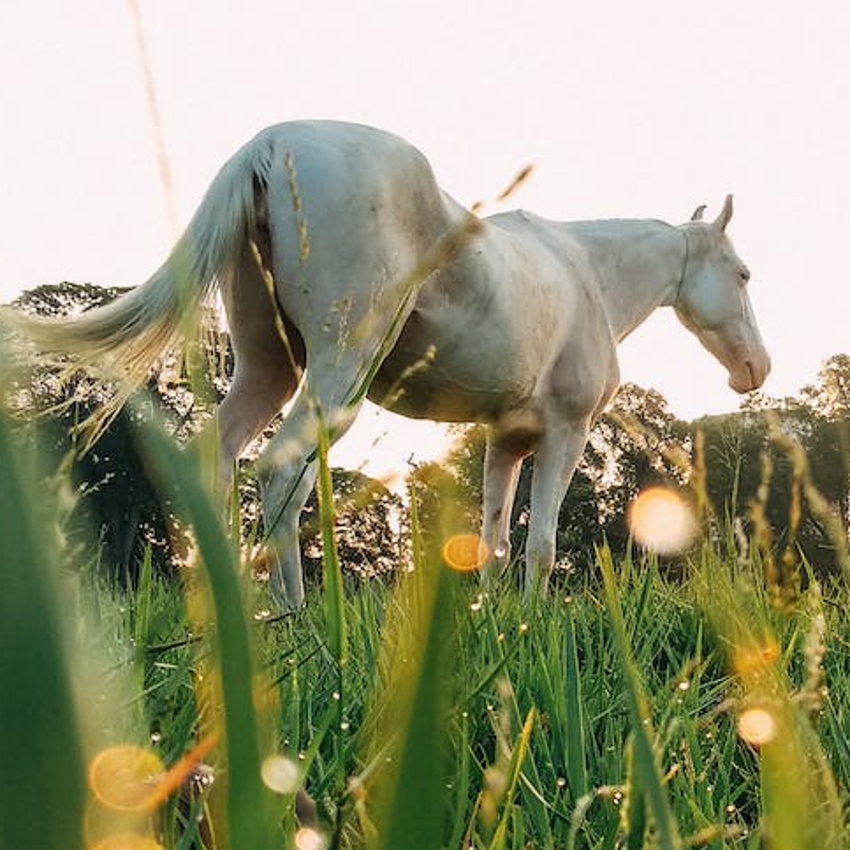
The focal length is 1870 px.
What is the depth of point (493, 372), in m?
5.029
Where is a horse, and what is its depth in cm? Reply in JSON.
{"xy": [412, 317], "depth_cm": 469.0}
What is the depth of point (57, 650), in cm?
117.0
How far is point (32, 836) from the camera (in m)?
1.170
